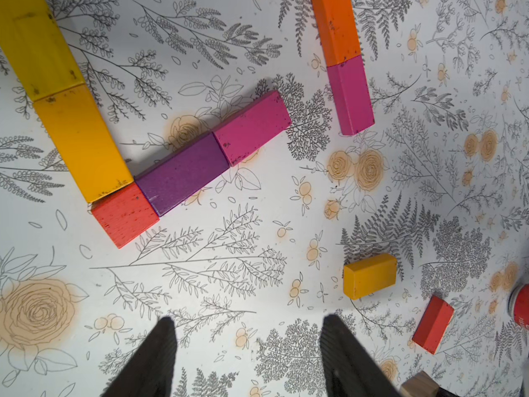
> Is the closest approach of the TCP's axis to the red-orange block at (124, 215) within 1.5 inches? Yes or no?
no
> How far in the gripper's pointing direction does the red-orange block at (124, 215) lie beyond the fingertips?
85 millimetres.
